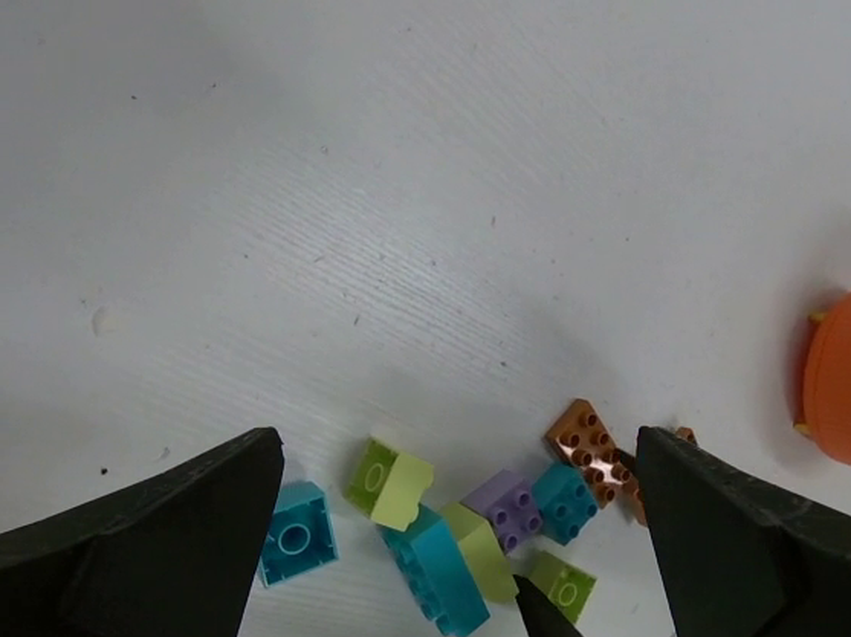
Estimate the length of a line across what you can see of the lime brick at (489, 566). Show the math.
Physical size ~ 5.5 cm
Edge pixels: (457, 503), (508, 602)
Size in pixels = sqrt((508 - 457)**2 + (602 - 503)**2) = 111 px
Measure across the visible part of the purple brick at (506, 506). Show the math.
Physical size ~ 3.5 cm
Edge pixels: (487, 483), (531, 536)
Size in pixels = sqrt((531 - 487)**2 + (536 - 483)**2) = 69 px
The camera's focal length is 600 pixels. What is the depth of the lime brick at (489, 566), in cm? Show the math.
Distance = focal length * physical size / size in pixels = 600 * 5.5 / 111 = 29.7 cm
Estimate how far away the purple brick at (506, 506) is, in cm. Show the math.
Distance = focal length * physical size / size in pixels = 600 * 3.5 / 69 = 30.4 cm
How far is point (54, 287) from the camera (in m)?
0.206
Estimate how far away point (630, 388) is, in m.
0.370
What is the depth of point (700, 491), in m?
0.108
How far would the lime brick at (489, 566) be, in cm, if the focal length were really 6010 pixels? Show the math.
Distance = focal length * physical size / size in pixels = 6010 * 5.5 / 111 = 297.8 cm
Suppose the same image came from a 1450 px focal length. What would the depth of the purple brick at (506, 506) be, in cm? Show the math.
Distance = focal length * physical size / size in pixels = 1450 * 3.5 / 69 = 73.6 cm
